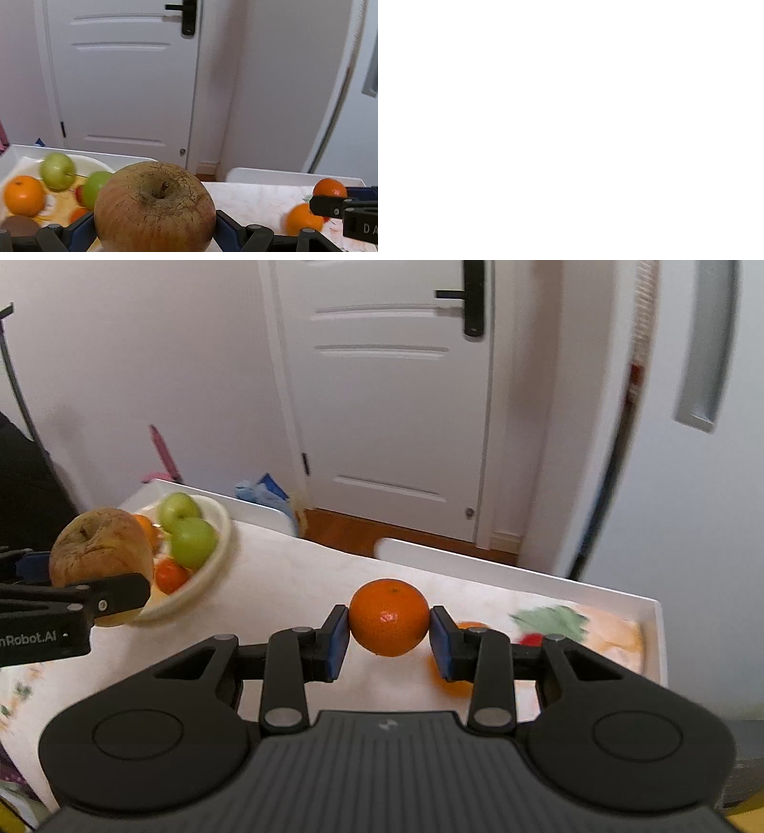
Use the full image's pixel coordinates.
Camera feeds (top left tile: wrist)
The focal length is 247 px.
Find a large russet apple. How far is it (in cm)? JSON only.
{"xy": [154, 218], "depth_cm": 11.6}
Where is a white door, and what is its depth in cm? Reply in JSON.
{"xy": [125, 46], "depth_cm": 110.8}
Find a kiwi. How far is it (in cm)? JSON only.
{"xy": [19, 226], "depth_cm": 26.0}
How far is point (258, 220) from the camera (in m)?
0.33
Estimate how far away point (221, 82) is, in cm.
115.8
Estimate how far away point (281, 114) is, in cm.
57.7
